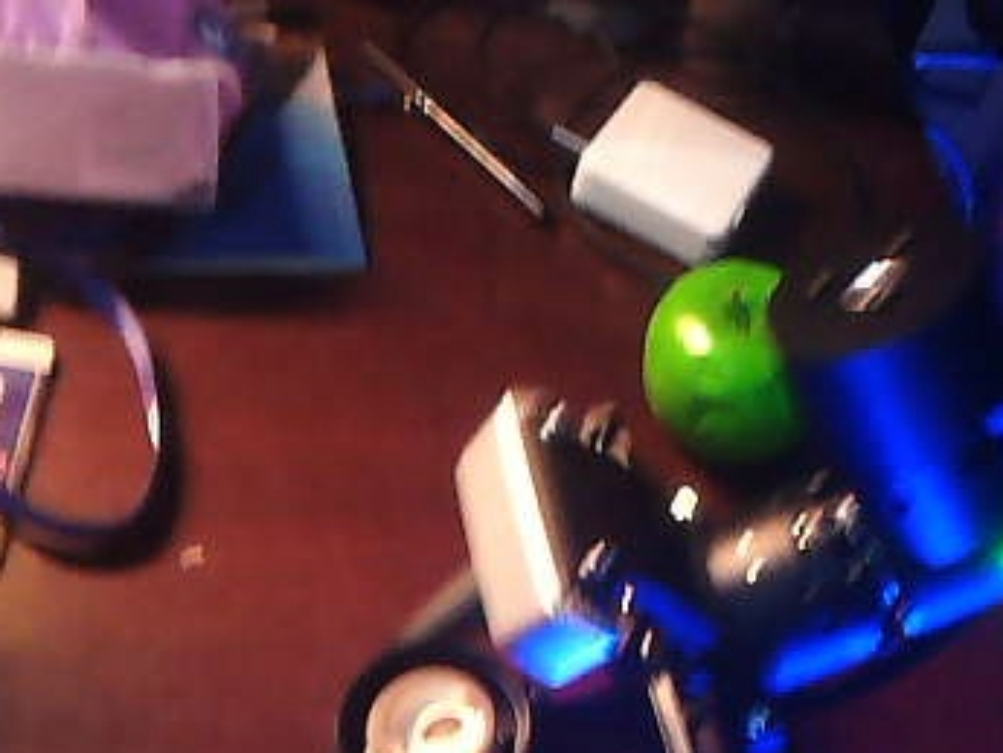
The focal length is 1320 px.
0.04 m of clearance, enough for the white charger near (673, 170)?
No
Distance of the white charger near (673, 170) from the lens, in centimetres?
63
